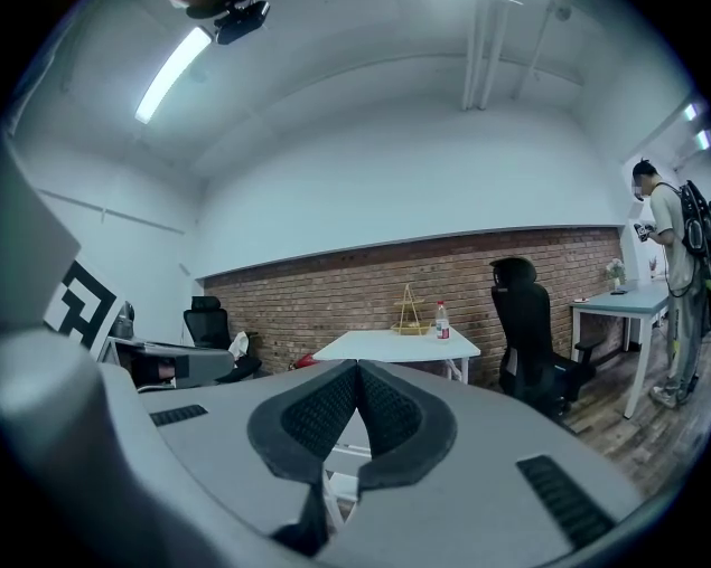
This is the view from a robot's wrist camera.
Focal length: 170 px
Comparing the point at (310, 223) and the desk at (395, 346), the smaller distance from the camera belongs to the desk at (395, 346).
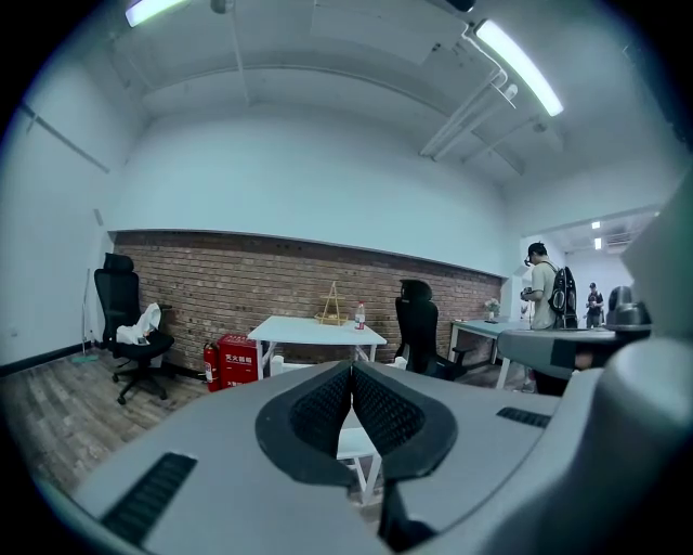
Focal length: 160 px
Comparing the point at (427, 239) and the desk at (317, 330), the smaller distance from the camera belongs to the desk at (317, 330).
